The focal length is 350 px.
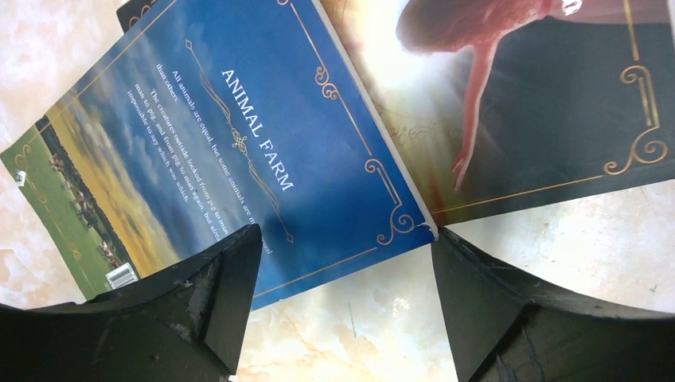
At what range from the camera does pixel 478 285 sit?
94 mm

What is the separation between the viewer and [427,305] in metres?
0.167

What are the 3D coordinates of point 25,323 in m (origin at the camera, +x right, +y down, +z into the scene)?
(-0.041, 0.017, 0.043)

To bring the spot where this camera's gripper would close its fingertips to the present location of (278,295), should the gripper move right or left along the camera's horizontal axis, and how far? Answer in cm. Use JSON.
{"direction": "left", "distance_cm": 3.1}

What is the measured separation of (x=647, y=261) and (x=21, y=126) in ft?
1.131

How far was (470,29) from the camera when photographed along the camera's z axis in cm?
11.9

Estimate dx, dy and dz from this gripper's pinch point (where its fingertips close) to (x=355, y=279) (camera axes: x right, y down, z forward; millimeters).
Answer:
(6, 26, 25)

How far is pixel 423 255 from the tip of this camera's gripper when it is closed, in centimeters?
4.3

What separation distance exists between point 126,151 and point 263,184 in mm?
81

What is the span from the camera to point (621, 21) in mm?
105

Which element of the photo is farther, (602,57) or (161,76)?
(161,76)

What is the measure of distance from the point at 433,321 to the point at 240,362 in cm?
11.4

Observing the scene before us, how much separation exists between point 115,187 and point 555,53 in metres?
0.212

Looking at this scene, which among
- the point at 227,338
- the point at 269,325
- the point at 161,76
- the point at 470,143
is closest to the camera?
the point at 227,338

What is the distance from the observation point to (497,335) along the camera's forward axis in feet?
0.271

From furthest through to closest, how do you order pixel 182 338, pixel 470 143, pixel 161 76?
pixel 161 76
pixel 470 143
pixel 182 338

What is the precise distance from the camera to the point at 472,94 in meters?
0.124

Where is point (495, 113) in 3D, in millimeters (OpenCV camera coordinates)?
(55, -28, 123)

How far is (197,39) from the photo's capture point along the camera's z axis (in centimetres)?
14.6

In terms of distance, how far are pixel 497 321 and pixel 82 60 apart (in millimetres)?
245

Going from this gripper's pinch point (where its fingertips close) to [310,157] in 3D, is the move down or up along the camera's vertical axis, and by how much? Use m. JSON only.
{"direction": "up", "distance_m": 0.033}

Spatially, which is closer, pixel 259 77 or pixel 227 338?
pixel 227 338

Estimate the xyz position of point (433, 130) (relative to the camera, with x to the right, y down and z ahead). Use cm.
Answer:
(3.4, -2.3, 13.1)

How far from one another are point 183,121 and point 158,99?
1.7 centimetres

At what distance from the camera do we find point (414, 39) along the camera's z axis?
0.126m

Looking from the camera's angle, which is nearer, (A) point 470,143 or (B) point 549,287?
(B) point 549,287

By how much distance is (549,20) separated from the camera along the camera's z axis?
0.363 ft
